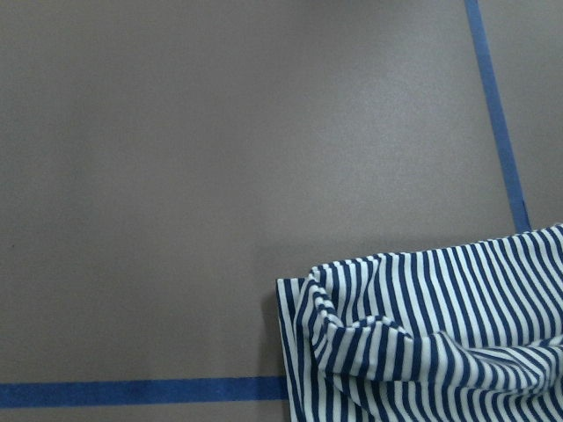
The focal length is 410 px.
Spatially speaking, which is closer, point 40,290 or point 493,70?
point 40,290

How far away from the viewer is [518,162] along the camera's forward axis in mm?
242

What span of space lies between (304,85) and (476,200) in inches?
4.64

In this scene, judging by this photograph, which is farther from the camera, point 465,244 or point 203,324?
point 465,244

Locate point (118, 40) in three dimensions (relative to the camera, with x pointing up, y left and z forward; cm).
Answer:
(10.0, 9.4, 23.6)

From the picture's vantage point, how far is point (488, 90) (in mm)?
256

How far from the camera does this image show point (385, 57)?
0.254 metres

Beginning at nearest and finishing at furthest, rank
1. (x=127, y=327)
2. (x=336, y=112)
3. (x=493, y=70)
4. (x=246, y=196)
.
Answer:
(x=127, y=327)
(x=246, y=196)
(x=336, y=112)
(x=493, y=70)

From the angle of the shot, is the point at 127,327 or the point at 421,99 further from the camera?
the point at 421,99

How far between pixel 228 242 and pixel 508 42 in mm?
228

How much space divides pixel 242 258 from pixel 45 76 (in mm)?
147

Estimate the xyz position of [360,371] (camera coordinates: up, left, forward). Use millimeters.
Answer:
(-68, -34, 176)

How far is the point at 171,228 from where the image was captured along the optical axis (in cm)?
20.4

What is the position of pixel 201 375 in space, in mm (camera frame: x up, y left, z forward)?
(-73, 36, 185)

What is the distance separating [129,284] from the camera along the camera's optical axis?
0.194 meters

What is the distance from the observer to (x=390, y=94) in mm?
246

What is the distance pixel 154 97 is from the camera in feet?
0.743

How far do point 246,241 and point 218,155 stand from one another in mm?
50

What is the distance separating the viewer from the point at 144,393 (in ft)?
0.590

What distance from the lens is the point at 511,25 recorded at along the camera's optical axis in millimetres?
276

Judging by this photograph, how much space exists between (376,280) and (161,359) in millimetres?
107

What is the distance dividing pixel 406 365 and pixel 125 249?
0.139m

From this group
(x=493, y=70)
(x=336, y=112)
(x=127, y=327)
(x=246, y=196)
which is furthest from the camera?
(x=493, y=70)
